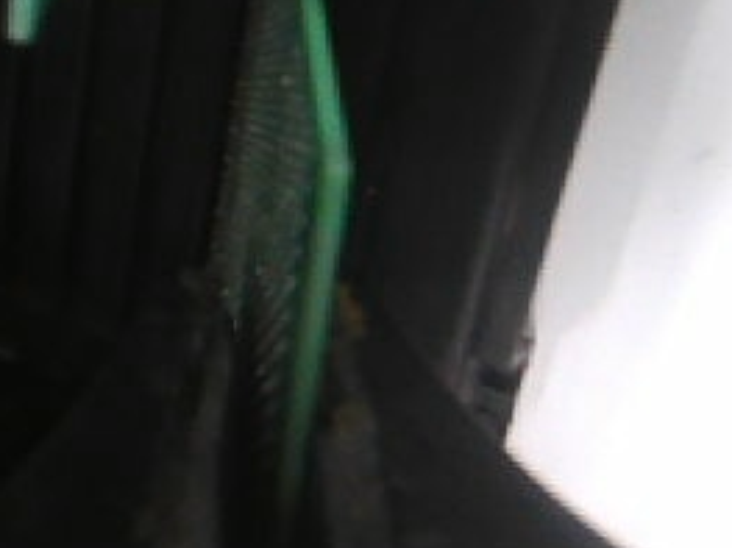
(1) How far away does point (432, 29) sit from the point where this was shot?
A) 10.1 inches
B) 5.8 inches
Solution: B
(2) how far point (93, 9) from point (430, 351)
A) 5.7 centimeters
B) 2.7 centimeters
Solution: A
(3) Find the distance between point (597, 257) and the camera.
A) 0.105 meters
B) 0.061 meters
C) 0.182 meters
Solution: C
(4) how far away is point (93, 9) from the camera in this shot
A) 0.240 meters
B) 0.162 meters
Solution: B
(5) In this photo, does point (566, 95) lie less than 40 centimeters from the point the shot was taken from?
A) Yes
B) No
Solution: A
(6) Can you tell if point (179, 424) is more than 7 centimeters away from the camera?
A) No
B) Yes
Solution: B
